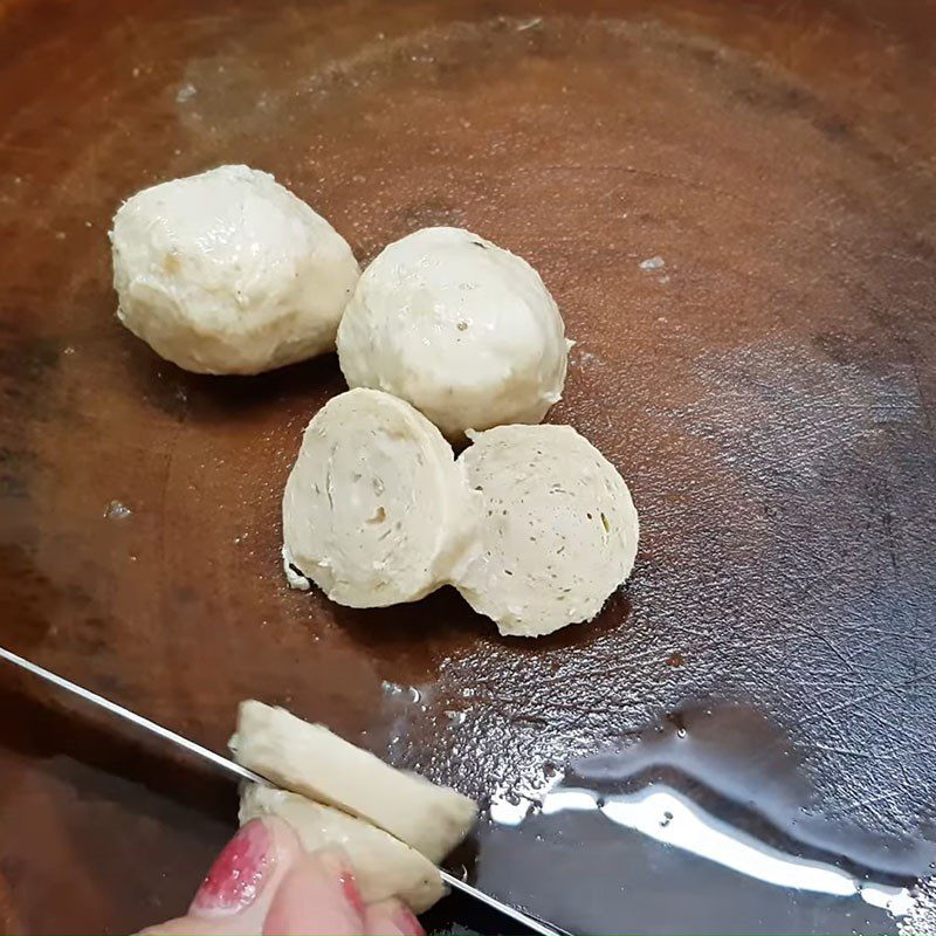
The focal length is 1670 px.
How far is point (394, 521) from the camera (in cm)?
23.2
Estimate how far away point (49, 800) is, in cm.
22.2
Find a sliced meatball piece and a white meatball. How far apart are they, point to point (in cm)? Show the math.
Sliced meatball piece: at (351, 779), depth ≈ 21.4 cm
White meatball: at (229, 272), depth ≈ 24.4 cm
Difference in the image plane ≈ 7.1 cm
Depth difference = 24.4 − 21.4 = 3.0 cm
Straight-line distance = √(difference in the image plane² + depth difference²) = √(7.1² + 3.0²) = 7.7 cm
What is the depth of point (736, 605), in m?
0.24
